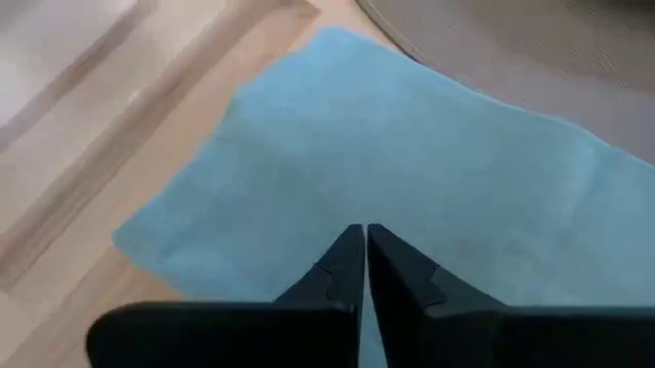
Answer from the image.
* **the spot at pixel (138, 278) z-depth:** 5.2in
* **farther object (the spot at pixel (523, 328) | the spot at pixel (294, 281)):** The spot at pixel (294, 281)
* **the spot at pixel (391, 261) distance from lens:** 3.1in
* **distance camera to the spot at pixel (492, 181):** 5.1in
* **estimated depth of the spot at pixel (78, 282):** 5.3in
